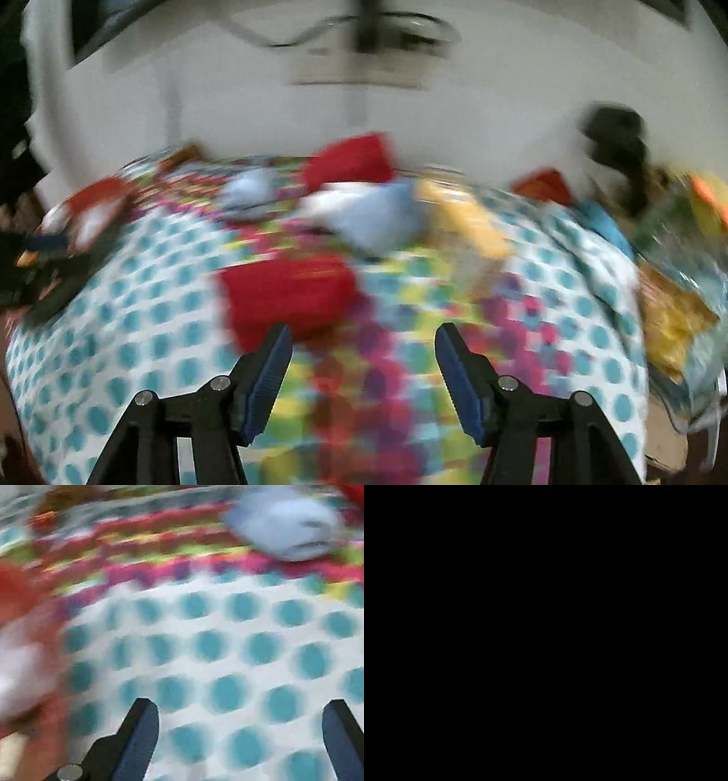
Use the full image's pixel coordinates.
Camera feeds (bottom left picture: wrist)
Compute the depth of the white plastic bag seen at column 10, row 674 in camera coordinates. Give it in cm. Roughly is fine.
20 centimetres, roughly.
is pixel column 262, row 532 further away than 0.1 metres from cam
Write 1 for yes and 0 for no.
1
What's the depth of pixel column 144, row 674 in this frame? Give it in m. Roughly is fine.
Roughly 0.22 metres.
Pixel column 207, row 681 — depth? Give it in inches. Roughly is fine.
I'd estimate 9 inches.
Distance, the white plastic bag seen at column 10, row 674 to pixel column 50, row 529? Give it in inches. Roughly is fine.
approx 8 inches
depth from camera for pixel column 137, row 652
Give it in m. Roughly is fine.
It's roughly 0.23 metres from the lens.
